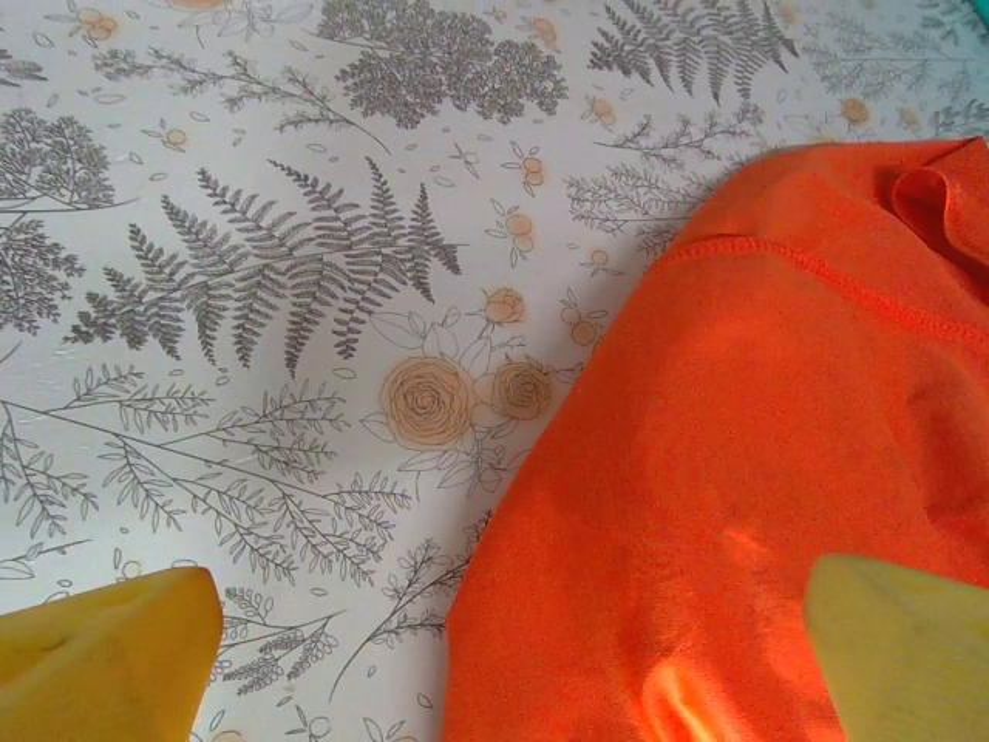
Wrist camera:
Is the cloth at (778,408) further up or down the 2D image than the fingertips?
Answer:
up
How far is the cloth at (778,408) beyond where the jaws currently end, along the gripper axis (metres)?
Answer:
0.130 m
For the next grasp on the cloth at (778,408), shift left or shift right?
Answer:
right
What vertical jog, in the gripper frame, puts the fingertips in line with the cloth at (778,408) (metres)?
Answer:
0.040 m down
